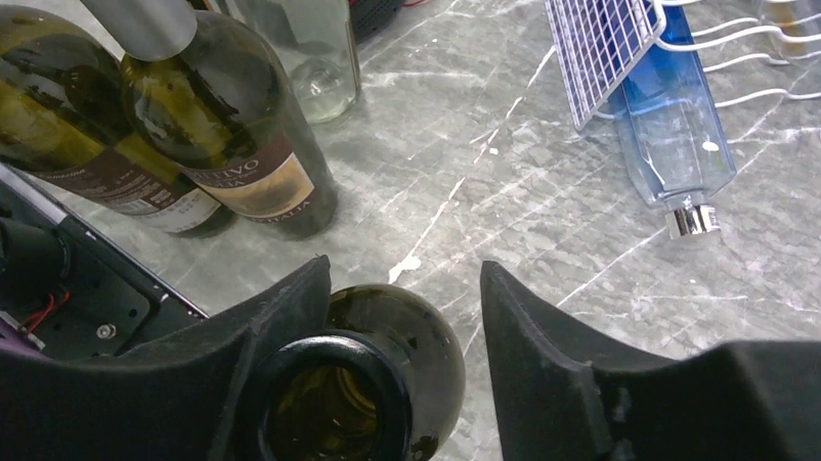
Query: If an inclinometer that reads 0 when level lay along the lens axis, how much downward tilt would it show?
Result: roughly 76 degrees
